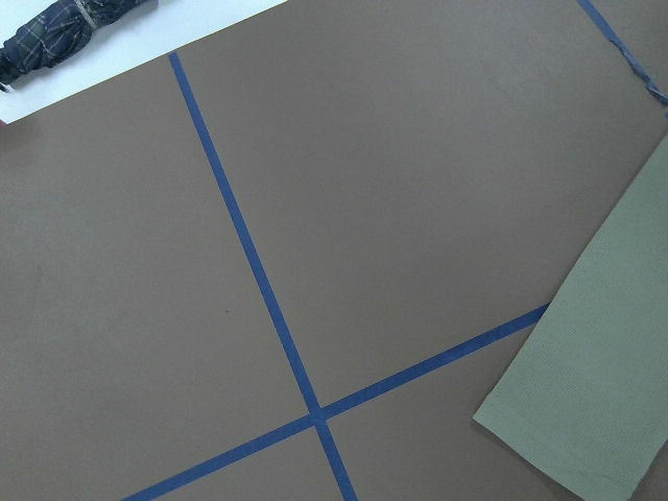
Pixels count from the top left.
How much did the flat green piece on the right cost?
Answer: Can't tell from the photo
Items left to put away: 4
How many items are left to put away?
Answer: 4 items
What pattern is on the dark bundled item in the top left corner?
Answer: Plaid
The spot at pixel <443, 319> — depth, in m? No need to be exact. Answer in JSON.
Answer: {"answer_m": 0.41}
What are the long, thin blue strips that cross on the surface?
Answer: Strips of tape
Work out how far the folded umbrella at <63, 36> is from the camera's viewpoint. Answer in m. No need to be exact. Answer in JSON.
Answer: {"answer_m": 0.62}
